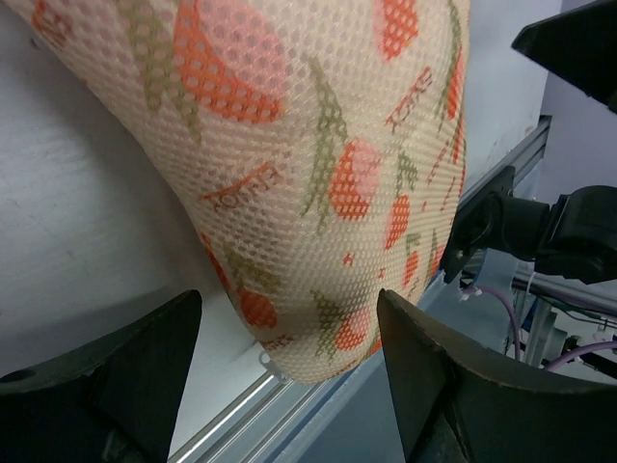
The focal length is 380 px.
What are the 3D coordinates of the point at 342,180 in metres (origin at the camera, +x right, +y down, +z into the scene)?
(0.008, -0.016, 0.114)

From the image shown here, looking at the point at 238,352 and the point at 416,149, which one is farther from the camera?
the point at 238,352

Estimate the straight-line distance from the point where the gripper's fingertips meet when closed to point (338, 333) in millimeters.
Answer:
25

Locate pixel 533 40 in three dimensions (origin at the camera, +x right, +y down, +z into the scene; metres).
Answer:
(0.128, -0.113, 0.217)

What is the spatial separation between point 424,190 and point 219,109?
0.098 meters

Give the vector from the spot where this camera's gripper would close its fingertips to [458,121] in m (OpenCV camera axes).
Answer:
(0.066, -0.070, 0.002)

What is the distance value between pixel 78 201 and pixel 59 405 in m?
0.073

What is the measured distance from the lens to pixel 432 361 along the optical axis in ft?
0.298

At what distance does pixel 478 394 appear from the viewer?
6.7cm

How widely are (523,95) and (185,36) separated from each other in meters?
0.511

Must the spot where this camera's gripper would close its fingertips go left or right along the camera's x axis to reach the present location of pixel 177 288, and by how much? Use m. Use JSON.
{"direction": "left", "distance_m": 0.048}

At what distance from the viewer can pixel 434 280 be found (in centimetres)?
37.9

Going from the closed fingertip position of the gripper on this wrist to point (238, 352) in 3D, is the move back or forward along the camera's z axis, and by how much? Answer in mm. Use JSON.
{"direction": "forward", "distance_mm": 43}

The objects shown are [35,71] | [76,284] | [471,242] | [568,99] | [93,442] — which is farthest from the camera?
[568,99]

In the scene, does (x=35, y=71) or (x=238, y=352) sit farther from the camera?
(x=238, y=352)

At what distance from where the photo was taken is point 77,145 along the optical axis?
112 millimetres

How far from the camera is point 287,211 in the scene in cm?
10.8

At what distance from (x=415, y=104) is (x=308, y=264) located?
2.45 inches

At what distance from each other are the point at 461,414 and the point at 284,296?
2.68 inches

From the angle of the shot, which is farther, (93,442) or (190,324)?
(190,324)

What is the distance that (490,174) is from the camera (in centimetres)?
44.2

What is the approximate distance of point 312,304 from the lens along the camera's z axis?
136 millimetres

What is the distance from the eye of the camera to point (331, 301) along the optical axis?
0.458 ft

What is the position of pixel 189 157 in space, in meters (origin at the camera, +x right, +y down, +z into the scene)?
(-0.030, -0.019, 0.090)

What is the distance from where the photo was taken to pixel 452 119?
142 mm

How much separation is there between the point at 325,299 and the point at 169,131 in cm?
7.9

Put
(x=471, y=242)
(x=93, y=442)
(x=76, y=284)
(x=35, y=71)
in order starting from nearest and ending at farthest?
(x=93, y=442) → (x=35, y=71) → (x=76, y=284) → (x=471, y=242)
